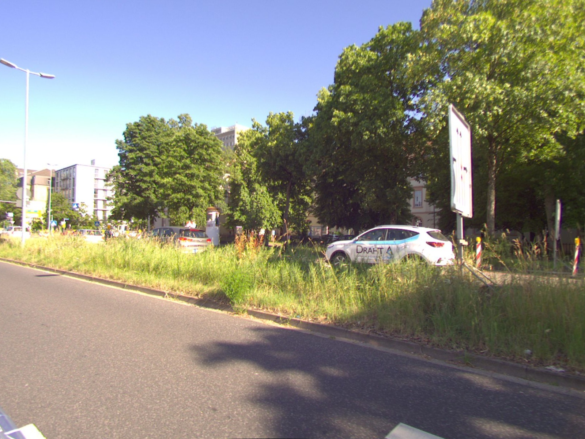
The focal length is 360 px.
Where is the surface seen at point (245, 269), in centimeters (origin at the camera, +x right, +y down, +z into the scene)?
(-96, 99, 739)

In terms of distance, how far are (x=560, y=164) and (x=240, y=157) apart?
44591mm

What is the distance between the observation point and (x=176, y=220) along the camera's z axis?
53.1m

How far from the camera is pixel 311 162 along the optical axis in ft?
74.8

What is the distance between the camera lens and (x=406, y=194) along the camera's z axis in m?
22.6

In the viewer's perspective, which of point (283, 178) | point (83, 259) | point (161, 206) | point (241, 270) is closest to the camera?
point (241, 270)

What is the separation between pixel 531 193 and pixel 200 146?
29.5 metres

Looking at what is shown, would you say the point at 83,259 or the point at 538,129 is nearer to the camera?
the point at 83,259

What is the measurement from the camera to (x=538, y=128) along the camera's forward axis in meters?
18.4

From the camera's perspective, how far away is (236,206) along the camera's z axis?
5864 centimetres

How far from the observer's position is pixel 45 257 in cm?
1344

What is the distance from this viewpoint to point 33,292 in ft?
26.7

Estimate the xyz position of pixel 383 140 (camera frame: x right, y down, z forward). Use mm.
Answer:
(4634, -3935, 18967)

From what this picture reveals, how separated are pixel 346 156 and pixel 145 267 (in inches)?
700

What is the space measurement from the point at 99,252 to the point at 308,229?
1017 inches

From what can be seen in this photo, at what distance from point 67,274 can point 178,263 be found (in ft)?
16.9

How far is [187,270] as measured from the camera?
8074mm

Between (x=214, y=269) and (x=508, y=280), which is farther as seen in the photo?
(x=214, y=269)

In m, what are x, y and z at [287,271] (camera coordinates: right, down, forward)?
(-0.10, 1.00, 7.28)

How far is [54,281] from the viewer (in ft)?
32.9

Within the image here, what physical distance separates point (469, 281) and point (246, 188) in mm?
54230

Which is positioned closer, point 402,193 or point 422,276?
point 422,276

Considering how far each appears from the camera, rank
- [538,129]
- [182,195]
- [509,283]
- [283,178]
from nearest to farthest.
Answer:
[509,283] < [538,129] < [283,178] < [182,195]
